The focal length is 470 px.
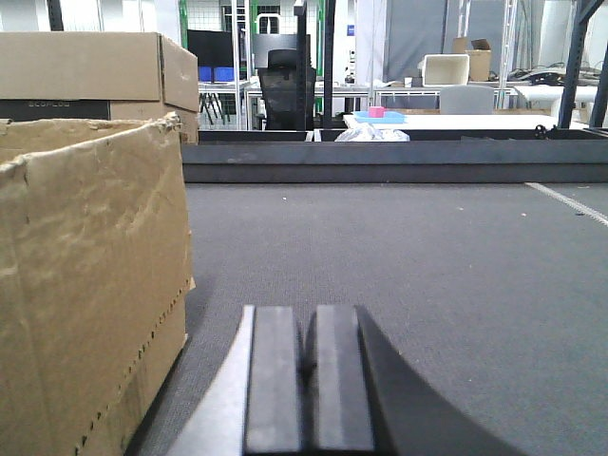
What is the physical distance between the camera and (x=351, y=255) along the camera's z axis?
62.0 cm

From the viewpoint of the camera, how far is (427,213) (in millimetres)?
785

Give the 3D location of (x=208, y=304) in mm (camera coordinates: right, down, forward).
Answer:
(-101, 98, 502)

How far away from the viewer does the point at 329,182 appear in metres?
1.009

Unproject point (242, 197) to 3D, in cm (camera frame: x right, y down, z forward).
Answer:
(-11.7, -3.0, 90.7)

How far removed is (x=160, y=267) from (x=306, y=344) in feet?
0.837

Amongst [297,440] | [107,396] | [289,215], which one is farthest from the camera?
[289,215]

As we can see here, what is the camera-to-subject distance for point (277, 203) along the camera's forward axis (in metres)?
0.856

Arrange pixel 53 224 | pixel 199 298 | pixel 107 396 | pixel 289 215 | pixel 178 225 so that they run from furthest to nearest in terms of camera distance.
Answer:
1. pixel 289 215
2. pixel 199 298
3. pixel 178 225
4. pixel 107 396
5. pixel 53 224

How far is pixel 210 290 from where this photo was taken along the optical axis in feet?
1.754

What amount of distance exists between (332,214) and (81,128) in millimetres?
458

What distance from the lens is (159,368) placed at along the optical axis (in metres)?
0.338

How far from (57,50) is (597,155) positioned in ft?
3.670

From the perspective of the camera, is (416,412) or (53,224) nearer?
(416,412)

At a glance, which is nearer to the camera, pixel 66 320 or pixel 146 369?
pixel 66 320

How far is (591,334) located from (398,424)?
447mm

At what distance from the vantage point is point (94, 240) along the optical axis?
0.220 metres

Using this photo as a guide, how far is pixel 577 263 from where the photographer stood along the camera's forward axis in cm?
58.9

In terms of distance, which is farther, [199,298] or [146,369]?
[199,298]

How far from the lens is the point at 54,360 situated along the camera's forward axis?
0.200 metres

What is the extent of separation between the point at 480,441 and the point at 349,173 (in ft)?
3.130

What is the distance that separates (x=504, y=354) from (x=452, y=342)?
0.043m

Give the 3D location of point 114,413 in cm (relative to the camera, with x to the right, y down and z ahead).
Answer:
(-10.1, 10.8, 25.4)
